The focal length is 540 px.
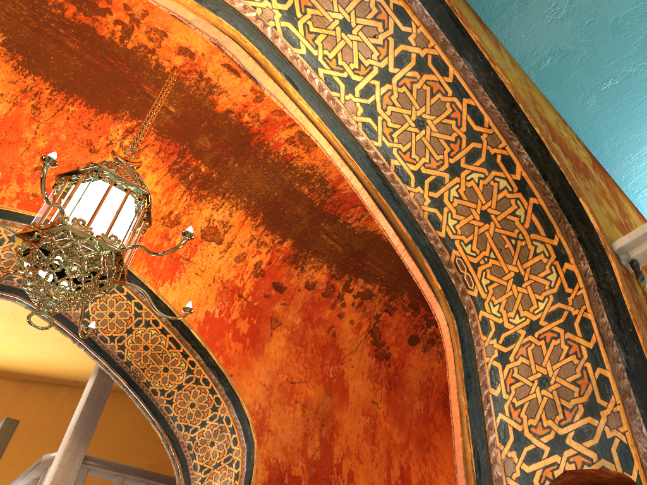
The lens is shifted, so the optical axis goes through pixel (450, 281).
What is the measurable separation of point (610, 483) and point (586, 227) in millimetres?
1348

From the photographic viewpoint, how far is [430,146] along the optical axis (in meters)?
3.30

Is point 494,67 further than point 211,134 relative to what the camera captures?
No

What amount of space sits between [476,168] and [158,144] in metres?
2.86

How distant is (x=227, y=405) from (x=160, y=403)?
0.81 meters

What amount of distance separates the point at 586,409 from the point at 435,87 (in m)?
2.00

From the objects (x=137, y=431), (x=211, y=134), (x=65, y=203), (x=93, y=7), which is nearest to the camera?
(x=65, y=203)

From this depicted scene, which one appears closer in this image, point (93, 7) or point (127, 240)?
point (127, 240)

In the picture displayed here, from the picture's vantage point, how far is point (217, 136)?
15.0ft

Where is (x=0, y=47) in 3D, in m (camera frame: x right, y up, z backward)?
(-3.18, 1.63, -3.76)

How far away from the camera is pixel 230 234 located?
4906 millimetres

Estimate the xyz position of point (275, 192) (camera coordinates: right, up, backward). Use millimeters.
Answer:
(-1668, 825, -4997)

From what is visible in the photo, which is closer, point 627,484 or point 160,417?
point 627,484

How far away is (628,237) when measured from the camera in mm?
2871

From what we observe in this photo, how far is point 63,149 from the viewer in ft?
13.4

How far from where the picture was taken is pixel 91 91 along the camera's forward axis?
4084 mm

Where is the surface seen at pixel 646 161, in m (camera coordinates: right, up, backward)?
(1.50, 0.94, -4.22)

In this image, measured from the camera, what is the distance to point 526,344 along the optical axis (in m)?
2.98

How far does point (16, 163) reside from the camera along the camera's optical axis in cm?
387

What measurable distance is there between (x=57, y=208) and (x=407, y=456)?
400 cm

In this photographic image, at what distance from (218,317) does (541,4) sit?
3.52 meters

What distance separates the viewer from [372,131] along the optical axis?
3361mm

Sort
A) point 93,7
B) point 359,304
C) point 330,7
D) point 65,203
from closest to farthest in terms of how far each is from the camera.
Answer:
point 65,203 < point 330,7 < point 93,7 < point 359,304
